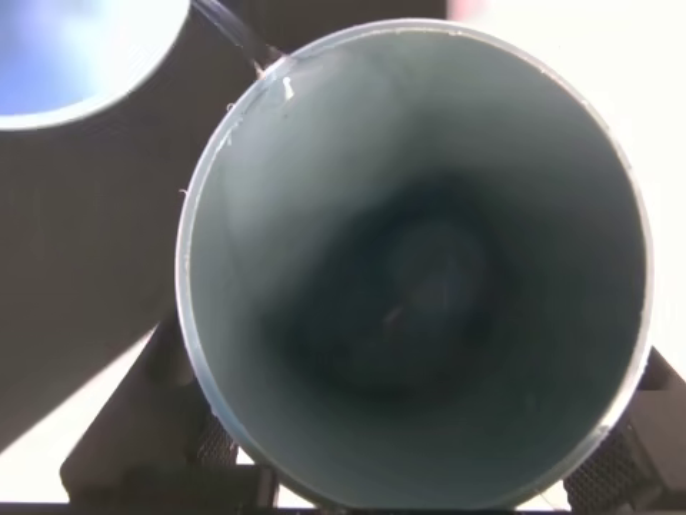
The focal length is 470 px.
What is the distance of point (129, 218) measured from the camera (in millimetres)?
285

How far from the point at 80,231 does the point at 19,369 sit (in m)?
0.113

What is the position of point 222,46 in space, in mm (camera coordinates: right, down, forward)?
(-65, -113, 250)

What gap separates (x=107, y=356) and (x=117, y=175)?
0.160 metres

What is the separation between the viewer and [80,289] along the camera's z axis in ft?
0.968

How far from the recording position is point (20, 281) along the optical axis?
0.262 meters

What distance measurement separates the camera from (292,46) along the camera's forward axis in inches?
11.02

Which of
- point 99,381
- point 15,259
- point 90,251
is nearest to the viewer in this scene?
point 15,259

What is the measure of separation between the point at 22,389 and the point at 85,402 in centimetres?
6.0

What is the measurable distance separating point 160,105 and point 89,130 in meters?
0.038

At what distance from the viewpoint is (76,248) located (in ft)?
0.895

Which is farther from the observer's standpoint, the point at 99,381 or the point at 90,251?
the point at 99,381

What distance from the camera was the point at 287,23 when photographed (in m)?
0.268

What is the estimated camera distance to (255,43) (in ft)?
0.860

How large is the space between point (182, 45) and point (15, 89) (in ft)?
0.448

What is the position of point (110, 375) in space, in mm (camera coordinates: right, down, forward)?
(-183, 93, 368)

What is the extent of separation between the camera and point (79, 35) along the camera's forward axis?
12.7 cm

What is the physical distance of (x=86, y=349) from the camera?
33.1cm

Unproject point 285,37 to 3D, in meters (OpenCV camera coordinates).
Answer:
(-0.034, -0.128, 0.273)

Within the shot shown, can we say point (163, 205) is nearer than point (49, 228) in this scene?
No

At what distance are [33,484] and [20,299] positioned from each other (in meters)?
0.216

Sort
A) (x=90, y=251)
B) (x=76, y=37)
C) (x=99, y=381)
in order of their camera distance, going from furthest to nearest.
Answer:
1. (x=99, y=381)
2. (x=90, y=251)
3. (x=76, y=37)
